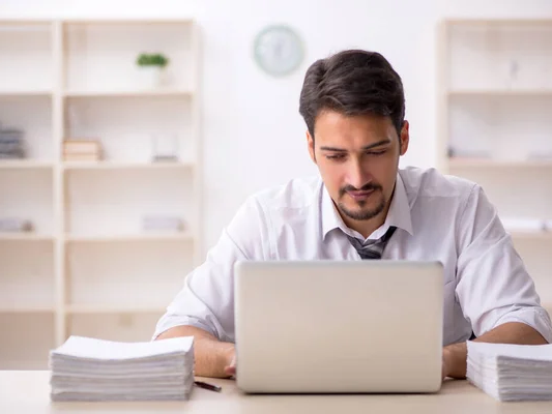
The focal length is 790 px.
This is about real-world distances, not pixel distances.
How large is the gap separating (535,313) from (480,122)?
3.04 metres

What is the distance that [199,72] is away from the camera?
465cm

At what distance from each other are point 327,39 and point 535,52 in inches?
49.1

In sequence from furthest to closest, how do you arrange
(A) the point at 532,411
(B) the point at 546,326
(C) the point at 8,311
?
(C) the point at 8,311 > (B) the point at 546,326 > (A) the point at 532,411

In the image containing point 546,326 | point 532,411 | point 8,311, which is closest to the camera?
point 532,411

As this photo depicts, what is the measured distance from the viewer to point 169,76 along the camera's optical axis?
4.69 meters

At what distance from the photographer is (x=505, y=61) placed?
4.66 metres

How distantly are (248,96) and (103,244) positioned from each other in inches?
48.3

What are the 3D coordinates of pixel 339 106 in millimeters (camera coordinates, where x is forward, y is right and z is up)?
(1837, 148, 236)

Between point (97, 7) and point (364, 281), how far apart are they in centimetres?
388

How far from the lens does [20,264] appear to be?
4699 mm

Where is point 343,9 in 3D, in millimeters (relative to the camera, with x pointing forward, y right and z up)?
(4635, 398, 1165)

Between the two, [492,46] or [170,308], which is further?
[492,46]

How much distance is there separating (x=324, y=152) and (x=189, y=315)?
19.9 inches

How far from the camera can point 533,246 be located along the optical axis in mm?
4637

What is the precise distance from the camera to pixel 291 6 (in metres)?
4.64

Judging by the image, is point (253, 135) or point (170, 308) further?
point (253, 135)

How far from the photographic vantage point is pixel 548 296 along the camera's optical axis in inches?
182

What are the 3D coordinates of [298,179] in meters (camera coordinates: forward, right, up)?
(2.16, 0.06, 0.08)

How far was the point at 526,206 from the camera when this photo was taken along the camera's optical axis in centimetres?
463

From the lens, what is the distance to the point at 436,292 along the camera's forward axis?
4.06 feet

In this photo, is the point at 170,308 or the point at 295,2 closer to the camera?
the point at 170,308

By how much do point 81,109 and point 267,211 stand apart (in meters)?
2.92
